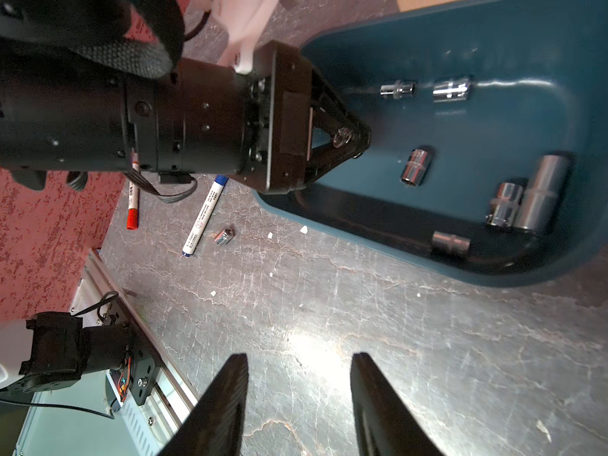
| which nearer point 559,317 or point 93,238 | point 559,317 |
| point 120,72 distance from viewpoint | 0.107 metres |
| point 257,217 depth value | 0.328 metres |
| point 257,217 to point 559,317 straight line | 0.280 metres |
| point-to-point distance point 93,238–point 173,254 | 0.368 metres |
